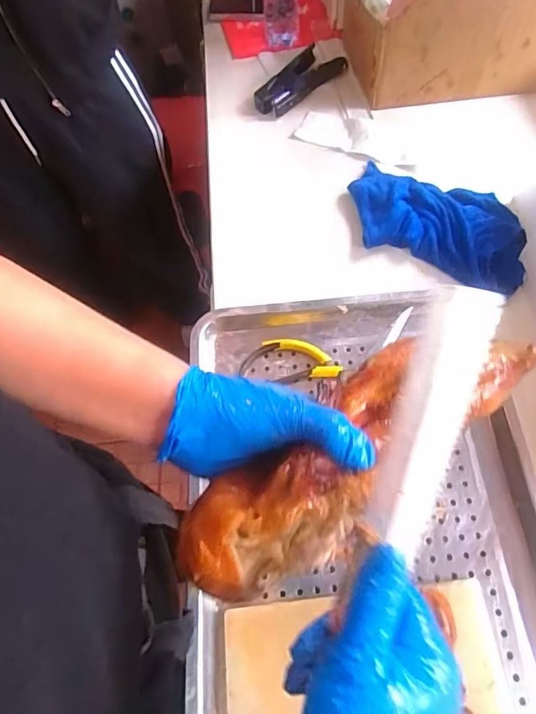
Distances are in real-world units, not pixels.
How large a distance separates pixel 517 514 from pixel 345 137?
1.933 feet

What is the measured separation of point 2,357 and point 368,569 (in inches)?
9.75

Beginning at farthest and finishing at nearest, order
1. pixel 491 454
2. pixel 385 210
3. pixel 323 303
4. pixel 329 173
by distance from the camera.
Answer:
pixel 329 173 > pixel 385 210 > pixel 323 303 > pixel 491 454

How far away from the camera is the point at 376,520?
0.844ft

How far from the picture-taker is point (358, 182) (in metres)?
0.69

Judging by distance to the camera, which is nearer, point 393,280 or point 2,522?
point 2,522

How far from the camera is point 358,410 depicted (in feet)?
1.13

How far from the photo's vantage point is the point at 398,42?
67.7cm

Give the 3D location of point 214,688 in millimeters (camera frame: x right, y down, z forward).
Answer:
(-43, 272, 432)

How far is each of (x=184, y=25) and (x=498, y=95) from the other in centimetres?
101.6

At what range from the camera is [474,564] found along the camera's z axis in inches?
18.18

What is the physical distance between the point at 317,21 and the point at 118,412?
906mm

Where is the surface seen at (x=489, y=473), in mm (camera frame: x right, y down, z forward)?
(227, 117, 500)

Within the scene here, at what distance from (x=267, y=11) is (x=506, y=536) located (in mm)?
942

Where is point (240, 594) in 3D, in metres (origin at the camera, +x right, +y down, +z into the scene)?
(-0.014, 0.132, 0.288)

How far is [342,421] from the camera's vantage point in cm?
30.1

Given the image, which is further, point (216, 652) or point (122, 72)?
point (122, 72)

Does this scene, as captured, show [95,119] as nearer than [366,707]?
No

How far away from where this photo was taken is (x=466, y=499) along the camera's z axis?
1.605 ft

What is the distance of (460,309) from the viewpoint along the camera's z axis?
0.752 ft

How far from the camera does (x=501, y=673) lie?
1.362 feet

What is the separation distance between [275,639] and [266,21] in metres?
0.99

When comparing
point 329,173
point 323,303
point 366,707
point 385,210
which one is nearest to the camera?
point 366,707
